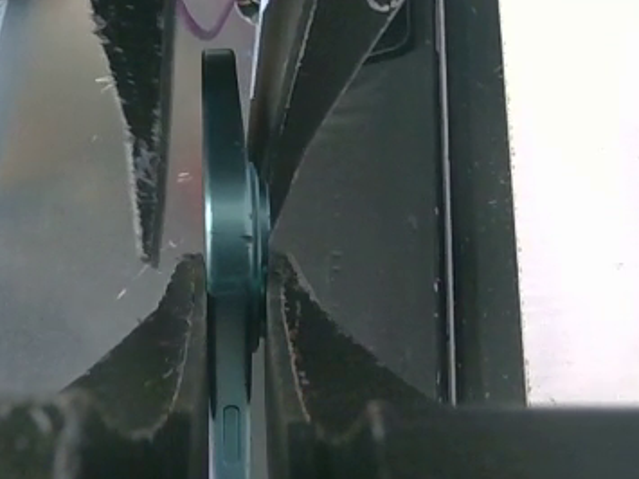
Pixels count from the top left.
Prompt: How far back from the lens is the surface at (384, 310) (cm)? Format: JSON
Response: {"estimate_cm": 37.1}

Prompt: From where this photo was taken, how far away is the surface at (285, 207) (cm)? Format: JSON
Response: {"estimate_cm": 42.1}

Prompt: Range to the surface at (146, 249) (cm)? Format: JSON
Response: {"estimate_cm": 16.0}

